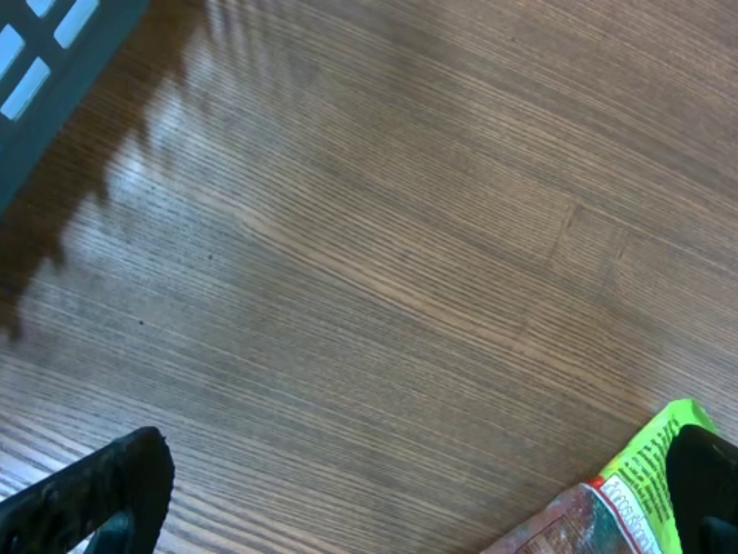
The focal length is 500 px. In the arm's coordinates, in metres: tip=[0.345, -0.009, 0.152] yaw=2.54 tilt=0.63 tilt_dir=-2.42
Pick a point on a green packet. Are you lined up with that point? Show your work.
Green packet: pixel (611, 516)
Spot straight below the gripper: (365, 391)
Offset right in the picture ≈ 0.126 m
Offset up in the picture ≈ -0.062 m
Picture right, in the arm's axes = (cos(yaw), sin(yaw)) = (cos(2.54), sin(2.54)) = (-0.824, 0.566)
Picture up, in the arm's axes = (-sin(yaw), cos(yaw)) = (-0.566, -0.824)
Move = offset right × picture right + offset up × picture up = 0.126 × (-0.824, 0.566) + (-0.062) × (-0.566, -0.824) = (-0.069, 0.122) m
Target = tip + move = (0.345, -0.009) + (-0.069, 0.122) = (0.276, 0.113) m
Distance to move = √((-0.069)² + 0.122²) = 0.140 m
Lined up (within 0.02 m)? 0.140 ≥ 0.02, so no
